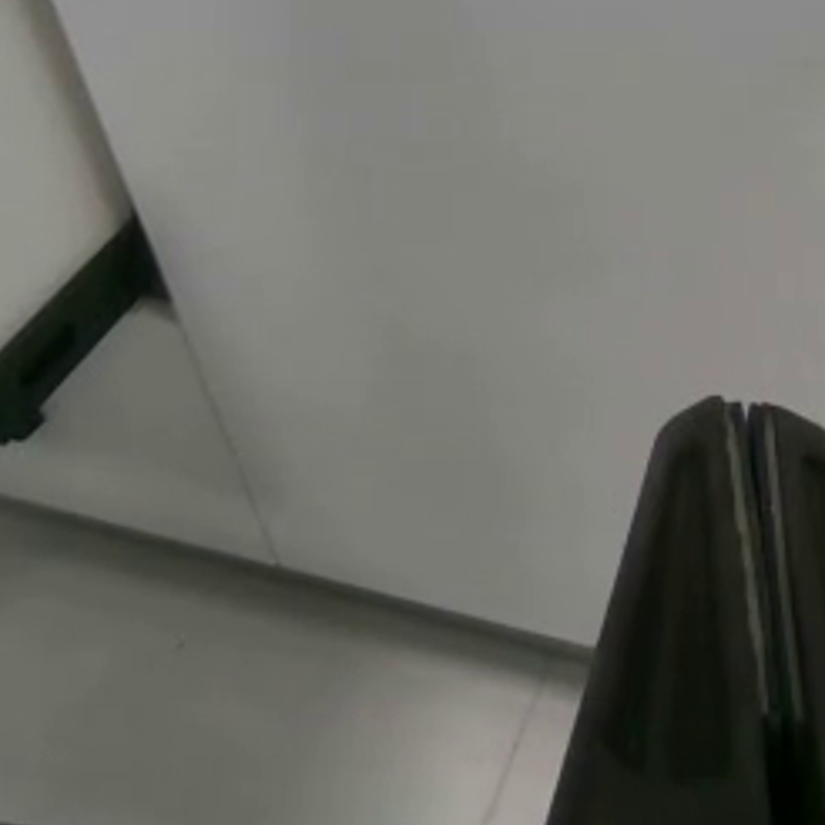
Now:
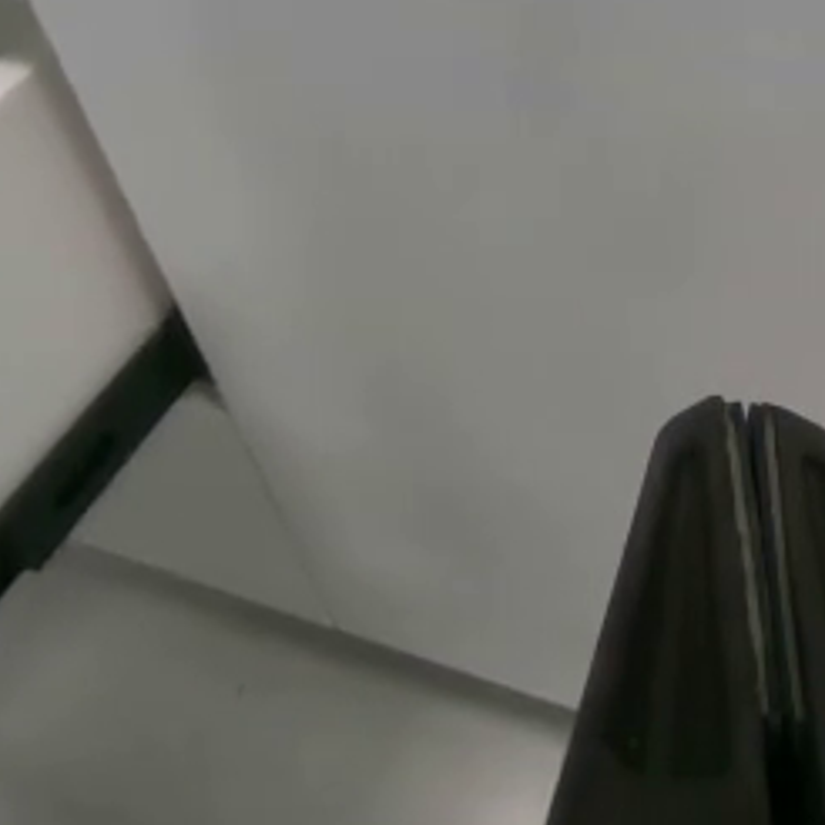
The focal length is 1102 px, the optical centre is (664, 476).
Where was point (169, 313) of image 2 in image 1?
[128, 221]
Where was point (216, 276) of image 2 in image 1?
[169, 171]
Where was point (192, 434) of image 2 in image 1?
[140, 356]
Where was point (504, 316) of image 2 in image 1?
[431, 182]
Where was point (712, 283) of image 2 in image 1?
[609, 126]
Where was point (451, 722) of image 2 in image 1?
[394, 662]
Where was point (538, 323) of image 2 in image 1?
[461, 186]
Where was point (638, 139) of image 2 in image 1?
out of view
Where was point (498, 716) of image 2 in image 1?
[439, 654]
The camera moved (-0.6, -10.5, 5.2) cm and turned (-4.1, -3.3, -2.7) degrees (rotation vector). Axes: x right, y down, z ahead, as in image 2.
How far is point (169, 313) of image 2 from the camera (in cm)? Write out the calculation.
In image 1: (128, 221)
Lens distortion: small
With the camera's turn undone = (128, 221) rotated by (4.1, 3.3, 2.7) degrees = (209, 121)
Disparity in y = 121 − 313 = -192 px
Pixels from centre = 121 − 476 = -355 px
Depth = (focal length × move down − pixels from centre × move ahead) ÷ disparity = (1102 × (-10.5) − (-355) × 5.2) ÷ (-192) = (-11571 − (-1846)) ÷ (-192) = -9725 ÷ (-192) = 50.7 cm
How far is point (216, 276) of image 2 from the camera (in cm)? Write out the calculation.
In image 1: (169, 171)
Lens distortion: small
With the camera's turn undone = (169, 171) rotated by (4.1, 3.3, 2.7) degrees = (250, 71)
Disparity in y = 71 − 276 = -205 px
Pixels from centre = 71 − 476 = -405 px
Depth = (focal length × move down − pixels from centre × move ahead) ÷ disparity = (1102 × (-10.5) − (-405) × 5.2) ÷ (-205) = (-11571 − (-2106)) ÷ (-205) = -9465 ÷ (-205) = 46.2 cm
